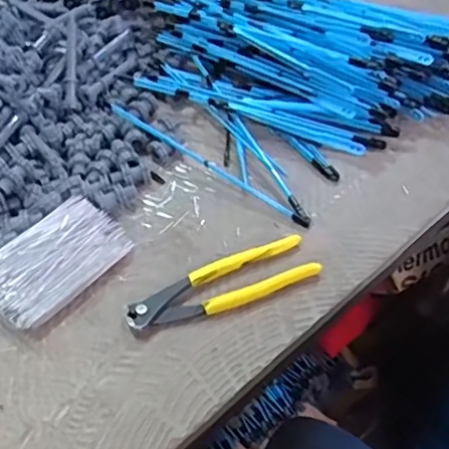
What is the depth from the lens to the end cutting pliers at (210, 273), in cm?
50.3
